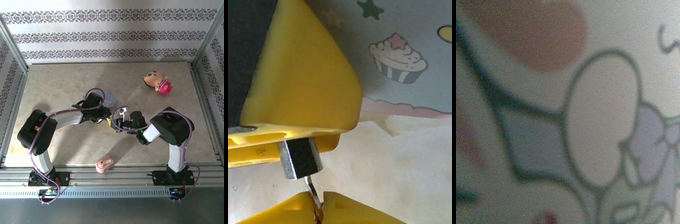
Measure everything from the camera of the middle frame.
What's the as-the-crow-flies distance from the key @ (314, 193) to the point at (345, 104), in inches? 1.3 in
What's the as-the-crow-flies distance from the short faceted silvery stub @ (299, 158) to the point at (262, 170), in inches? 4.7 in
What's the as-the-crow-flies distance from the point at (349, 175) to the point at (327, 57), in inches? 3.2 in
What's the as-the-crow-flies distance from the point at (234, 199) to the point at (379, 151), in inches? 4.9 in
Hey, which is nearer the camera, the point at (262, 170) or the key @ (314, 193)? the key @ (314, 193)
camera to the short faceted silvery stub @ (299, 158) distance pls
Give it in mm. 74 mm
